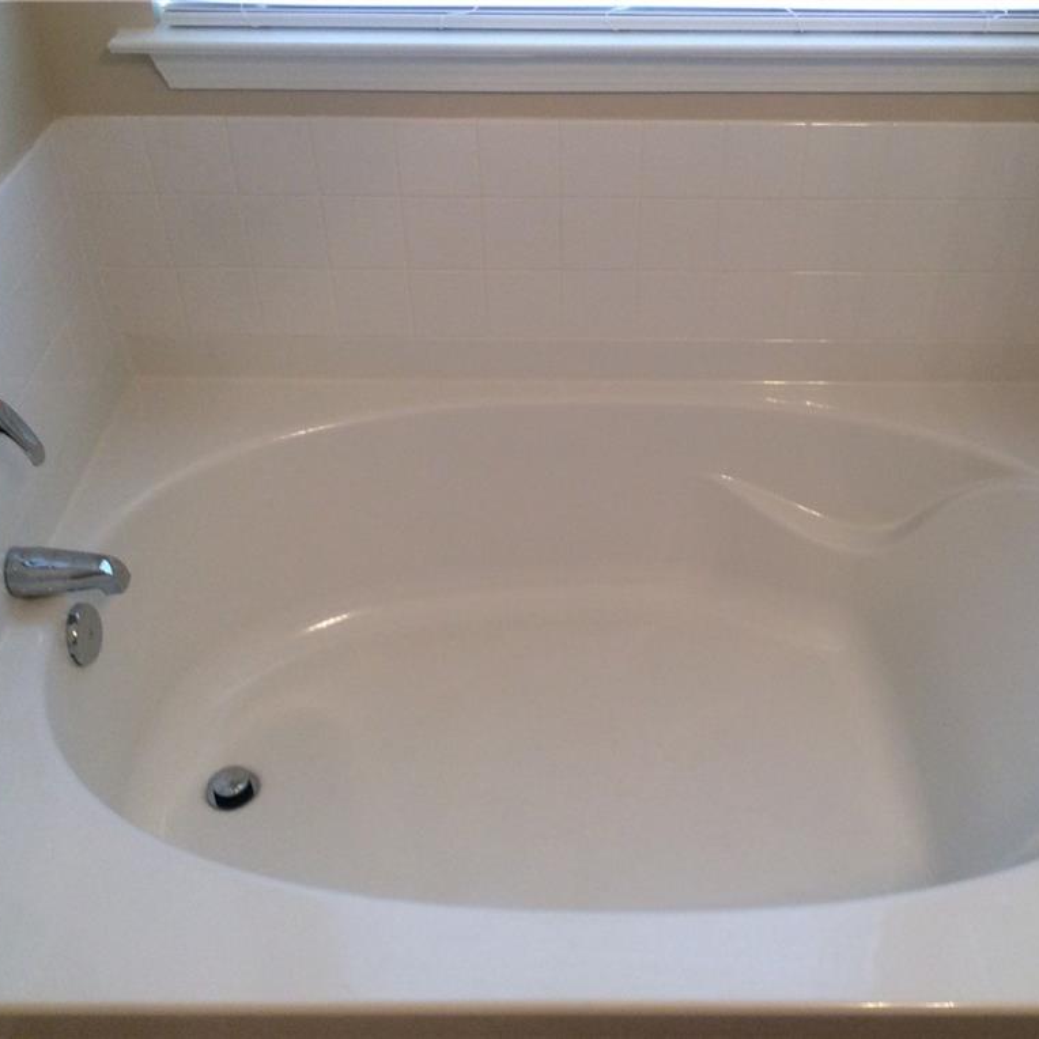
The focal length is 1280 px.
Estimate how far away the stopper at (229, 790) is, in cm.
181.3
